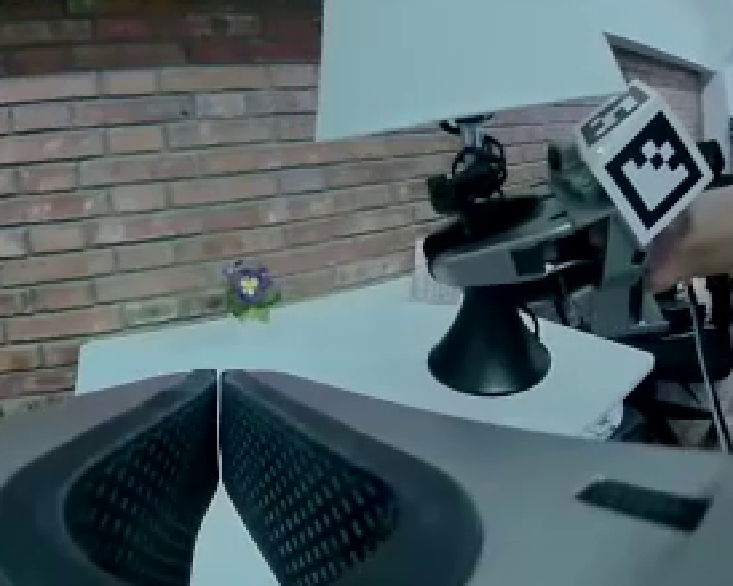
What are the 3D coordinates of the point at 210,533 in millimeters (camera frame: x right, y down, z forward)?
(-126, 233, 356)

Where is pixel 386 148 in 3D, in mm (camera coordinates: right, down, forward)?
(61, -342, 971)

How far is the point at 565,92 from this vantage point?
21.9 cm

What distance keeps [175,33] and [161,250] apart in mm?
445

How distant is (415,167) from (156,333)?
2.414 feet

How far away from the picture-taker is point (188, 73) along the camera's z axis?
0.649 m

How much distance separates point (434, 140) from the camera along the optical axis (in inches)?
41.64

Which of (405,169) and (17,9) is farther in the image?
(405,169)

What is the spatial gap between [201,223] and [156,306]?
0.193m

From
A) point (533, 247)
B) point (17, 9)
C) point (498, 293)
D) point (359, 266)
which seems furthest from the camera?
point (359, 266)

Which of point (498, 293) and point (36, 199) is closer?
point (498, 293)

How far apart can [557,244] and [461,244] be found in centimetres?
6.6

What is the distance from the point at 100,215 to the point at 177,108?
0.264 metres

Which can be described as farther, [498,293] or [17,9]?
[17,9]

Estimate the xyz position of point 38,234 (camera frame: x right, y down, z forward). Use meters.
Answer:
(-0.580, -0.077, 0.567)

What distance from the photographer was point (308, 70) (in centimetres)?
80.1

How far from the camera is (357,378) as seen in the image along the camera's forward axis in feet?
2.117

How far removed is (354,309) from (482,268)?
1.998ft

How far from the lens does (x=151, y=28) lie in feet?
1.896

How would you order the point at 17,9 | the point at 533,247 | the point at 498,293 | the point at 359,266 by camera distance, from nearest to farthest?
the point at 533,247
the point at 498,293
the point at 17,9
the point at 359,266

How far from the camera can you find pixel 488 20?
212 mm

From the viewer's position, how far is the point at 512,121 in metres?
1.234

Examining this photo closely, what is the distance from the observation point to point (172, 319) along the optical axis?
2.518ft
